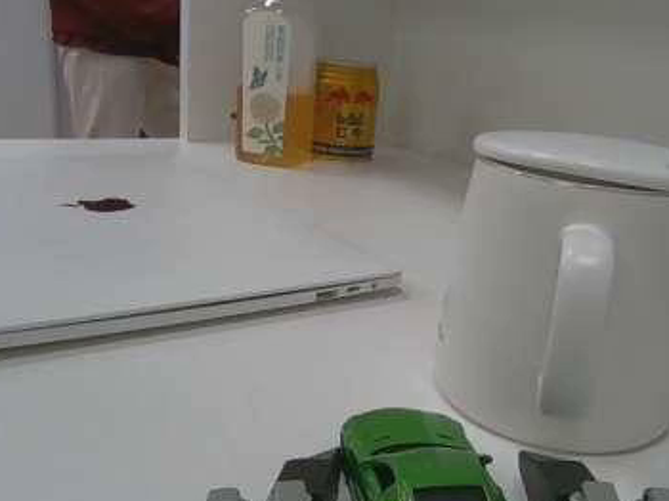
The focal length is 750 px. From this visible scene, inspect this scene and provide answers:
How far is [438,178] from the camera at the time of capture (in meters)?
0.690

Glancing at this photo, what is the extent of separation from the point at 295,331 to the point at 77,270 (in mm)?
102

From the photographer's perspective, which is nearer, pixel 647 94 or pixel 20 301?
pixel 20 301

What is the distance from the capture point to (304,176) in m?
0.650

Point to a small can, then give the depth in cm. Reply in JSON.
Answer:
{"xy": [345, 109], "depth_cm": 70.6}

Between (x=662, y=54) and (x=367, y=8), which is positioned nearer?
(x=662, y=54)

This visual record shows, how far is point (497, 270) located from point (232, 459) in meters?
0.103

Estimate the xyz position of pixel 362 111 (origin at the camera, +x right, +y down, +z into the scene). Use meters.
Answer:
(0.027, -0.128, 0.711)

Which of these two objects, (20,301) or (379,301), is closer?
(20,301)

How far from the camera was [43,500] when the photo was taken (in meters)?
0.204

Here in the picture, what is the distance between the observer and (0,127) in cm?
201.5

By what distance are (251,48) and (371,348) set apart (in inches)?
16.03

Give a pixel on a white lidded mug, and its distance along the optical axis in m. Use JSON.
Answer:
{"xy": [580, 291], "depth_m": 0.201}

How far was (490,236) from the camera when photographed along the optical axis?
0.798 feet

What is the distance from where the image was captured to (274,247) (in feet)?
1.299

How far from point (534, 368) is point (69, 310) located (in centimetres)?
17.8

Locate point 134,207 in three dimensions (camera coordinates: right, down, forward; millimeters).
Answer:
(-115, -24, 449)

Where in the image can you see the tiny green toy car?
(429, 482)

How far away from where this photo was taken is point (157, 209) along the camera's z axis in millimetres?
453

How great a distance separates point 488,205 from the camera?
0.801 ft
